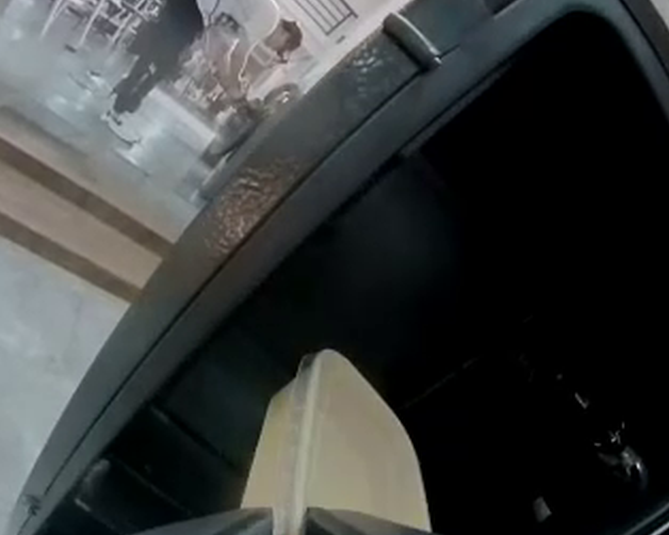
Using depth, how far is pixel column 90, row 271 from pixel column 22, row 163?
A) 188.4 centimeters
B) 311.0 centimeters
C) 69.2 centimeters
D) 114.2 centimeters
-> C
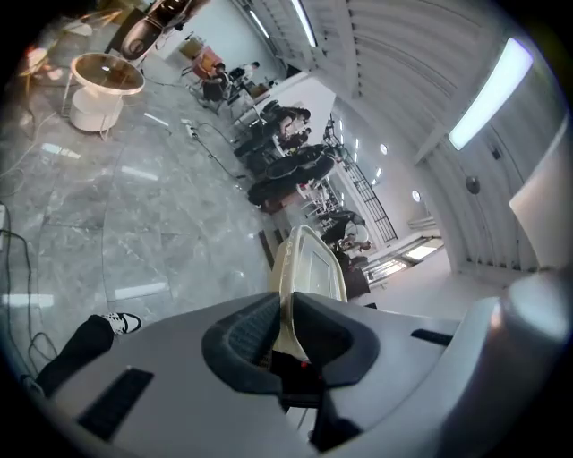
Using depth, how far is pixel column 347, row 232 from pixel column 184, row 219?
A) 537.1 centimeters
B) 268.7 centimeters
C) 134.4 centimeters
D) 67.2 centimeters
-> B
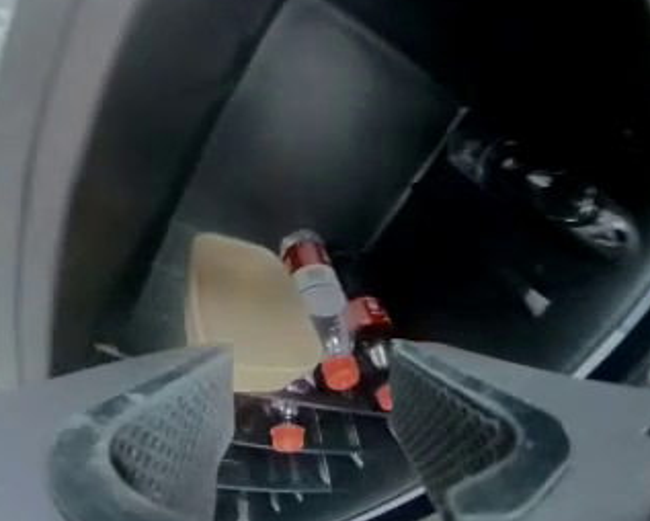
Using depth, how far is pixel column 335, row 300 from pixel column 339, row 83?
A) 60.7 centimeters
B) 27.5 centimeters
C) 40.8 centimeters
-> B
